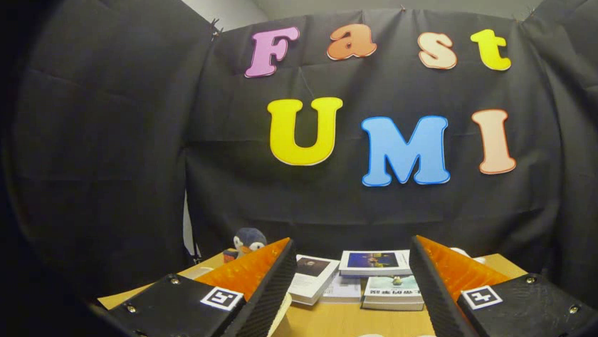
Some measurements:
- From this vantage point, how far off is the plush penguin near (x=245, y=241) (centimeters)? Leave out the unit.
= 66.3
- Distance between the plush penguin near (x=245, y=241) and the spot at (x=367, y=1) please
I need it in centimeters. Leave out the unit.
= 291.9
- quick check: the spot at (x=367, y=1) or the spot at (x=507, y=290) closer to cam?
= spot at (x=507, y=290)
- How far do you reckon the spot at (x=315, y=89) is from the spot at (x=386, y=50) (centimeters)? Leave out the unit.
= 39.8
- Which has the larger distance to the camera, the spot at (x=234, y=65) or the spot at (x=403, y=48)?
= spot at (x=234, y=65)
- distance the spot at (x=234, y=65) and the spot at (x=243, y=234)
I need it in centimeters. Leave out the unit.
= 103.6
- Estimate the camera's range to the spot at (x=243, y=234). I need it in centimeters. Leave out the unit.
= 68.0
